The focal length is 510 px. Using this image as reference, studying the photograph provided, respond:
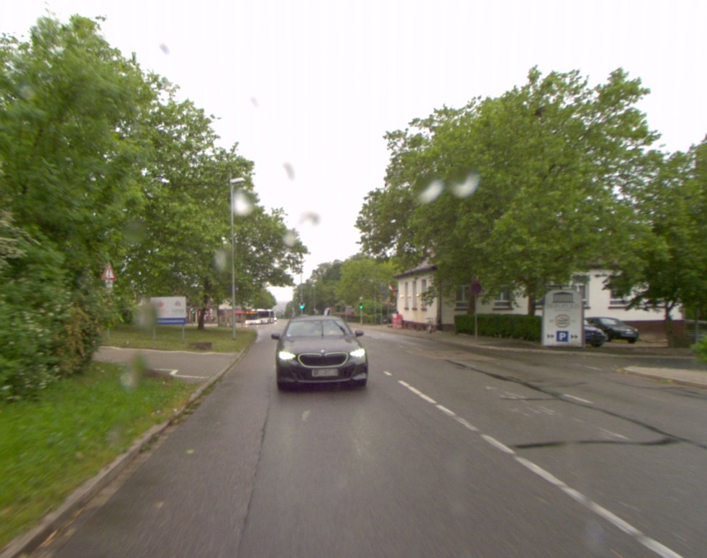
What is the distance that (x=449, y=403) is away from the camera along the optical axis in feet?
29.7

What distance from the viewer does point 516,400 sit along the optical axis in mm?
9433

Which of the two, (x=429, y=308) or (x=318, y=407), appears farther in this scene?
(x=429, y=308)

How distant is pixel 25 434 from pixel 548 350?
68.2 feet

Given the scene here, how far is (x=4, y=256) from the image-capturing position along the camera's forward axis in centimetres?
709

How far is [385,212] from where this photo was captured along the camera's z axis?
1179 inches

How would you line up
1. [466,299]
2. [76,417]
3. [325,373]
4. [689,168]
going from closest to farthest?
[76,417] → [325,373] → [689,168] → [466,299]

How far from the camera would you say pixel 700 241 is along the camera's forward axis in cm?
2241

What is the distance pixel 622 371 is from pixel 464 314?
61.1 feet

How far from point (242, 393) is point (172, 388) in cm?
147

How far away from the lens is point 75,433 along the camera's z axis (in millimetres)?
5416

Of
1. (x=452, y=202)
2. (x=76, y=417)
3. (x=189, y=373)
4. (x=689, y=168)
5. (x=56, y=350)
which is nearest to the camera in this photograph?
(x=76, y=417)

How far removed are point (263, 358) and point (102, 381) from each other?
8709 mm

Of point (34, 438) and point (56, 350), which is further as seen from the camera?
point (56, 350)

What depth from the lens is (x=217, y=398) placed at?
9.95 m

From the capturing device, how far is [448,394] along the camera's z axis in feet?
32.4

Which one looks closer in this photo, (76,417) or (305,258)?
(76,417)

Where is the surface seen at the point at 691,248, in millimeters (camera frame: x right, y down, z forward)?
(12627, -1045, 21313)

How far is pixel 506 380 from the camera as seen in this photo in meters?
12.8

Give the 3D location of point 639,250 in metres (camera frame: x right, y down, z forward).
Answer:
(9.84, -0.91, 19.43)

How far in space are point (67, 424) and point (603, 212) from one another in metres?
19.7

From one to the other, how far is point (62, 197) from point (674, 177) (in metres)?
21.0

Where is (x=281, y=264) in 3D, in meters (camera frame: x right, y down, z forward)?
(-5.86, -1.00, 38.89)
